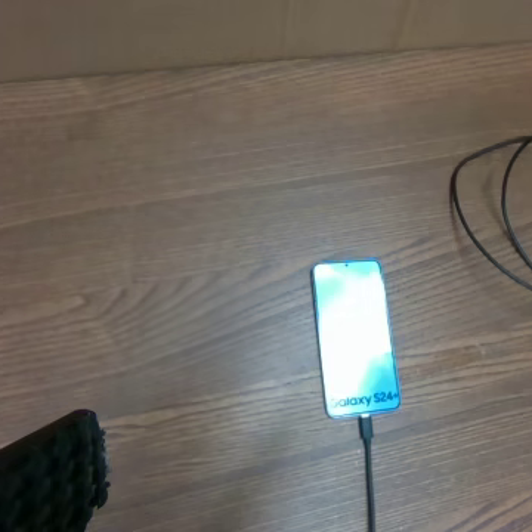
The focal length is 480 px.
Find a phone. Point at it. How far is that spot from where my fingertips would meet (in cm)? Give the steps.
Where the fingertips would meet: at (331, 436), depth: about 9.5 cm
Phone: at (355, 342), depth: about 49.3 cm
Forward = object depth - fingertip depth = 49.3 - 9.5 = 39.8 cm
Right of the fingertips: about 2.1 cm
Down from the fingertips: about 4.3 cm
Total distance = sqrt(forward^2 + right^2 + down^2) = sqrt(39.8^2 + 2.1^2 + 4.3^2) = 40.1 cm
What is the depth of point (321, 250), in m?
0.524
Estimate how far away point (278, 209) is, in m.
0.530
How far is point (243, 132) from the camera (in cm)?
55.1
